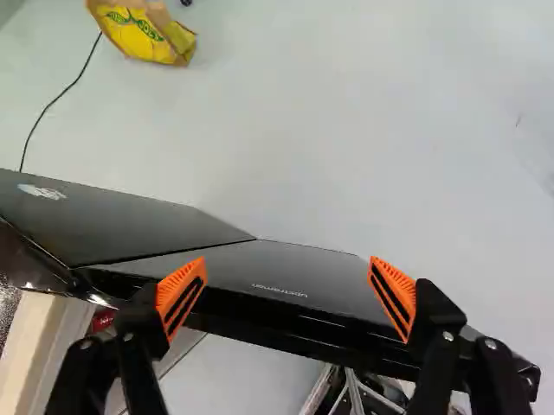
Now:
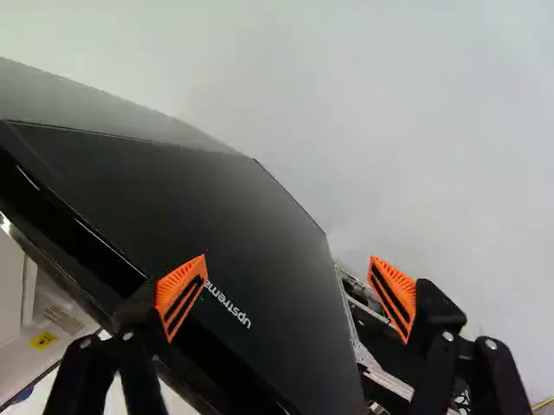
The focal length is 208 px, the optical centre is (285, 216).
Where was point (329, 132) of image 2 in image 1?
[326, 216]
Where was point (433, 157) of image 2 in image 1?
[421, 234]
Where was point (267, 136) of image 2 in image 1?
[273, 220]
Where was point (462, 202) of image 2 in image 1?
[458, 274]
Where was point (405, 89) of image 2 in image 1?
[385, 181]
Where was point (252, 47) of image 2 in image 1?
[261, 156]
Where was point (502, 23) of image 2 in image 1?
[457, 128]
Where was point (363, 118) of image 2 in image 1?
[354, 204]
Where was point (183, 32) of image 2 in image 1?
[209, 147]
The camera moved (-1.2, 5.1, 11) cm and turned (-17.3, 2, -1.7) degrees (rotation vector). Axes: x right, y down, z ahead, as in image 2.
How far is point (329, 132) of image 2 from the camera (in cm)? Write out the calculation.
Match in image 1: (326, 216)
Lens distortion: small
Corrected for the turn = (326, 216) rotated by (17.3, -2, 1.7) degrees = (321, 153)
Parallax in y = 153 - 132 = 21 px
Pixels from centre = 153 - 216 = -63 px
Depth = (focal length × move down - pixels from centre × move ahead) / parallax = (208 × 5.1 - (-63) × 11) / 21 = (1060.8 - (-693)) / 21 = 1753.8 / 21 = 83.5 cm
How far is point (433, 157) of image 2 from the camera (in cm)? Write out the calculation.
Match in image 1: (421, 234)
Lens distortion: small
Corrected for the turn = (421, 234) rotated by (17.3, -2, 1.7) degrees = (413, 175)
Parallax in x = 413 - 433 = -20 px
Pixels from centre = 413 - 285 = 128 px
Depth = (focal length × move right - pixels from centre × move ahead) / parallax = (208 × (-1.2) - 128 × 11) / (-20) = (-249.6 - 1408) / (-20) = -1657.6 / (-20) = 82.9 cm
